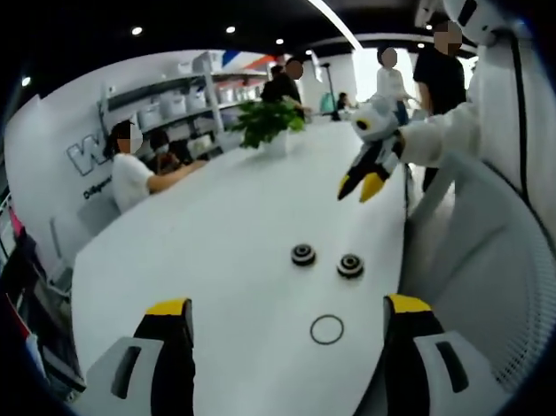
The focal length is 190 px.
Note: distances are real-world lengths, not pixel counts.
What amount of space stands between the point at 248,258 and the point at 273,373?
0.730ft

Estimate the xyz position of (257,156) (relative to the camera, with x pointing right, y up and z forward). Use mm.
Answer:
(-115, 290, 1021)

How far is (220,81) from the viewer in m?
2.489

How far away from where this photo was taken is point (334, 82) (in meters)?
4.111

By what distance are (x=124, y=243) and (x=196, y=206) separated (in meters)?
0.322

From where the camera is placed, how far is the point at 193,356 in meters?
0.187

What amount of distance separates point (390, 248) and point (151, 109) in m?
2.355

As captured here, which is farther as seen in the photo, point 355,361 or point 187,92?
point 187,92

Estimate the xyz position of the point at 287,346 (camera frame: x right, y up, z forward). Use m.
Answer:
(0.011, -0.177, 0.193)

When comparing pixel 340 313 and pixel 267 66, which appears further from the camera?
pixel 267 66

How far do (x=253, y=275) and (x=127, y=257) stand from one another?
0.445 meters

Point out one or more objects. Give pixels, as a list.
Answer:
- thin black rubber ring [326,328]

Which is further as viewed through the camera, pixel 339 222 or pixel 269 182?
pixel 269 182

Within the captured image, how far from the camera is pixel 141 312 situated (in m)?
0.257

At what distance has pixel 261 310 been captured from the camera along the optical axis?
25.0 cm

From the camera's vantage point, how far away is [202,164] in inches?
46.26

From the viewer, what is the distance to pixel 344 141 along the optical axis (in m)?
0.991

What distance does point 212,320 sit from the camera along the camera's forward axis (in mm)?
242
